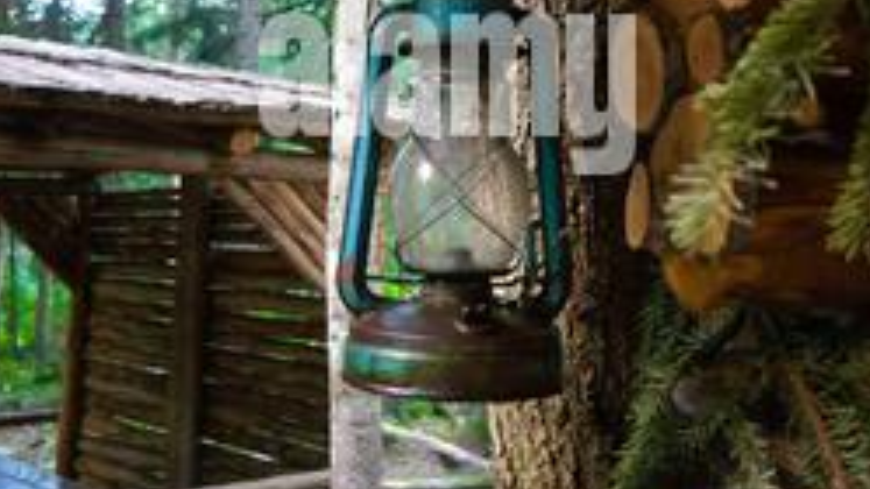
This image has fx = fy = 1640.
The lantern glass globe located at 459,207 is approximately 81 millimeters in width.
